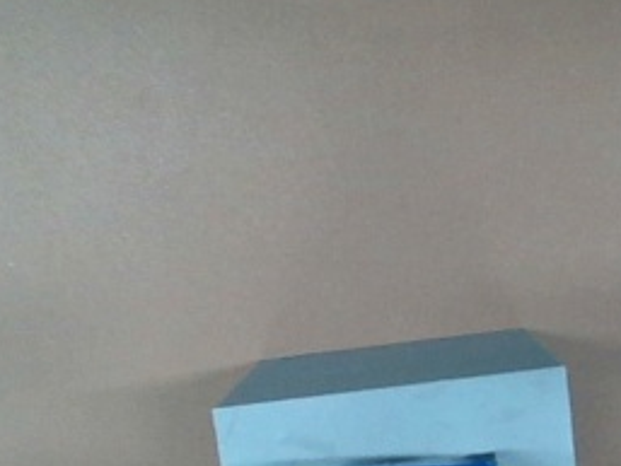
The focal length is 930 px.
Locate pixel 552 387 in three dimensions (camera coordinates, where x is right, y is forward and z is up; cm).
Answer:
(6.1, 22.9, -3.9)

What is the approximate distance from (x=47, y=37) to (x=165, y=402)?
0.124 meters

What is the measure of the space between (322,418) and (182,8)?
14.9cm

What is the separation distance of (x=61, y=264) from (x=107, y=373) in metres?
0.039

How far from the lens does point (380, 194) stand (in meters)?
0.311

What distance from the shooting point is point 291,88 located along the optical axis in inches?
12.30

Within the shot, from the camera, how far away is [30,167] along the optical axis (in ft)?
1.052

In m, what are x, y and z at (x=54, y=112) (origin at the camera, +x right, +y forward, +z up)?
(-0.081, 0.320, 0.038)

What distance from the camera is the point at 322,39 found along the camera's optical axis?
0.311 metres

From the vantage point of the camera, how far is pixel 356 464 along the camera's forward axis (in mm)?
234

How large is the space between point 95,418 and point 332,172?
0.375 feet

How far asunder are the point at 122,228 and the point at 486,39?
0.134 metres

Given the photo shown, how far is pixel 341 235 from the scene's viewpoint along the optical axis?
0.312 m

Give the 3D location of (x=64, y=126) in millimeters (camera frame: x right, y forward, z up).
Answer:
(-78, 319, 33)

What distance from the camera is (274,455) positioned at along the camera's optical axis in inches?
9.26

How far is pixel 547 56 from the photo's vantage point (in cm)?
30.5

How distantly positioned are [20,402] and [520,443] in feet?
0.575

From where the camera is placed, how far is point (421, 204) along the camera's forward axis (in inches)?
12.19
